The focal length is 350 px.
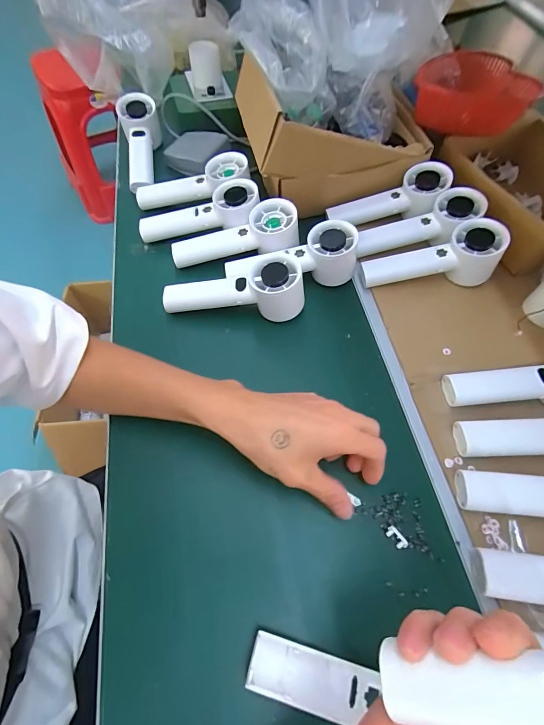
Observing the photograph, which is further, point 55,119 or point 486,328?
point 55,119

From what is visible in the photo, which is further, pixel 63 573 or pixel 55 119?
pixel 55 119

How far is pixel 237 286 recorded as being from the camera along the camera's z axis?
38.9 cm

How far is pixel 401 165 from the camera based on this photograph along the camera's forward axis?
1.448 feet

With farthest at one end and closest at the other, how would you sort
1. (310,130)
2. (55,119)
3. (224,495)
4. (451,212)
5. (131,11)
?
1. (55,119)
2. (131,11)
3. (451,212)
4. (310,130)
5. (224,495)

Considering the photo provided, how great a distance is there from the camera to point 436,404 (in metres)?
0.361

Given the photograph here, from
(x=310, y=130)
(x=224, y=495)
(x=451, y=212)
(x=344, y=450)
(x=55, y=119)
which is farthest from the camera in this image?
(x=55, y=119)

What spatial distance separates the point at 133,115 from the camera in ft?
1.691

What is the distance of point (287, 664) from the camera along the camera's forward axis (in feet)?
0.857

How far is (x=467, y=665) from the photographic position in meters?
0.156

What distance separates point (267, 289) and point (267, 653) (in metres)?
0.314

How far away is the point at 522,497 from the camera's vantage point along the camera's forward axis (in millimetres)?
298

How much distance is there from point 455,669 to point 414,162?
19.65 inches

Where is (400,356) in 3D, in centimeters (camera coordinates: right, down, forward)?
(14.1, -0.6, 38.7)

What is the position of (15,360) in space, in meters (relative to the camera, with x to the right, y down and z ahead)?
(-0.180, -0.001, 0.242)

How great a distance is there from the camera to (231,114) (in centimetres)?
55.7

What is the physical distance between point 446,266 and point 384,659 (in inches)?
14.83

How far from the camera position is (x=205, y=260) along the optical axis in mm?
443

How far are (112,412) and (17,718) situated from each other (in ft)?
1.008

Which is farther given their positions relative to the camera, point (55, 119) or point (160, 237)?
point (55, 119)

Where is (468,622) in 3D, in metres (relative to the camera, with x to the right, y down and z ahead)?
(0.093, 0.123, 0.166)

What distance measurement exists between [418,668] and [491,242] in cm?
39.9

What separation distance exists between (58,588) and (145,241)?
42.1 centimetres
